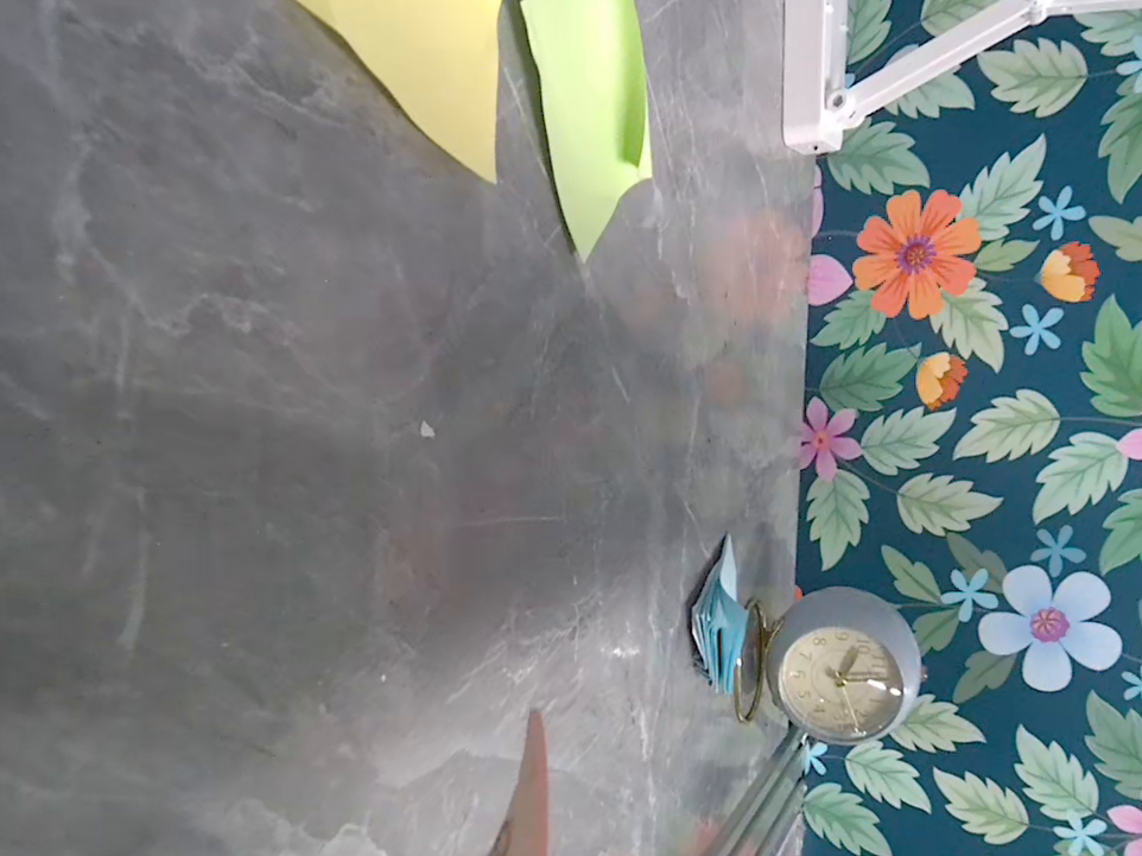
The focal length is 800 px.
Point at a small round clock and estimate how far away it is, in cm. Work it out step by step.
Pixel: (845, 647)
Edge pixels: (790, 719), (898, 612)
Size in the image = √((898 − 790)² + (719 − 612)²) = 152 px
Physical size ≈ 8.9 cm
Distance = focal length × physical size ÷ size in the image = 800 × 8.9 ÷ 152 = 46.8 cm
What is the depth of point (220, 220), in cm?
14.9
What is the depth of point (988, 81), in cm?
56.8
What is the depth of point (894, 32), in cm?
59.2
